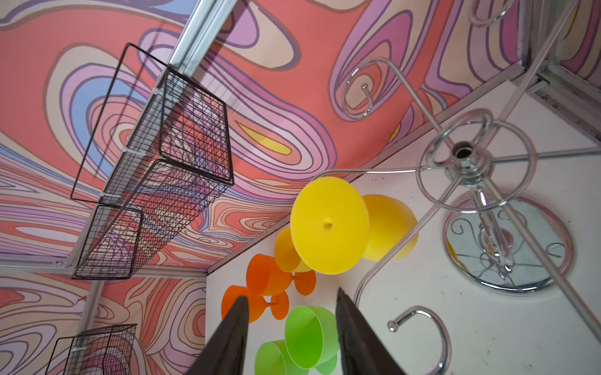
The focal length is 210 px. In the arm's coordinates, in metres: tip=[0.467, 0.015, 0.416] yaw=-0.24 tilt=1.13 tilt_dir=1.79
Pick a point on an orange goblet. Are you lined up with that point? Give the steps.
Orange goblet: at (276, 279)
Where the gripper would land if lowered vertically: (450, 302)
Error right in the picture ≈ -0.280 m
Error up in the picture ≈ 0.046 m
Picture right, in the arm's axes = (cos(yaw), sin(yaw)) = (cos(-0.24), sin(-0.24)) = (0.971, -0.238)
Picture up, in the arm's axes = (-sin(yaw), cos(yaw)) = (0.238, 0.971)
Move = error right * picture right + error up * picture up = -0.280 * (0.971, -0.238) + 0.046 * (0.238, 0.971) = (-0.261, 0.111) m
Goal = tip + move = (0.467, 0.015) + (-0.261, 0.111) = (0.206, 0.126) m
Length of the move = sqrt((-0.261)^2 + 0.111^2) = 0.284 m
Lined up (within 0.02 m)? 0.284 >= 0.02, so no
